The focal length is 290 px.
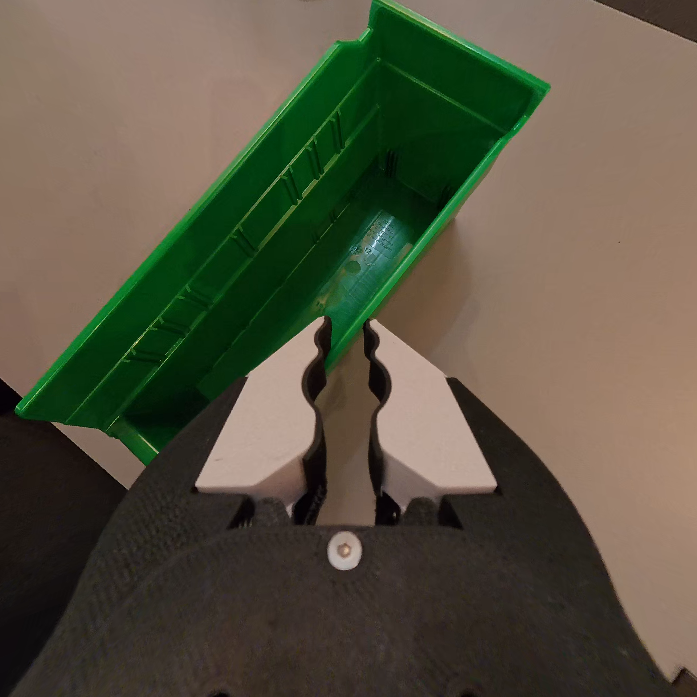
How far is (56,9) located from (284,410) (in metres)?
0.53

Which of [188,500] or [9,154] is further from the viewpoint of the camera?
[9,154]

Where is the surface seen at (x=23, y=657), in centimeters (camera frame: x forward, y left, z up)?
(24.7, 27.5, -26.1)

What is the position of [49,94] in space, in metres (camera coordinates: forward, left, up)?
(0.295, 0.302, 0.256)

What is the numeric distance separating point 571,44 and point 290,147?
0.945ft

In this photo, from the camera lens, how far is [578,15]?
0.26 metres

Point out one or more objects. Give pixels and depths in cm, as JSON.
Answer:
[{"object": "table", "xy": [565, 301], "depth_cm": 22.4}]

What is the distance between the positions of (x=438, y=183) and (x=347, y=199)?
2.77 inches

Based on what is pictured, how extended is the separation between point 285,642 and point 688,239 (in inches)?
13.64

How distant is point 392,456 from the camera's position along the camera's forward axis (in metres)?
0.07

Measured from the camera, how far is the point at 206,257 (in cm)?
16.4

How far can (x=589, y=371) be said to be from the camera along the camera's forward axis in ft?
0.71

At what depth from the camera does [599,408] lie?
211 mm

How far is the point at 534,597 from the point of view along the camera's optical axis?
0.145 feet

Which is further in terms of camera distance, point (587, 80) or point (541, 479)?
point (587, 80)

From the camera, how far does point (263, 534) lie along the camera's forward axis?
51 millimetres

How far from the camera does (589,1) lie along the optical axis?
0.848 feet
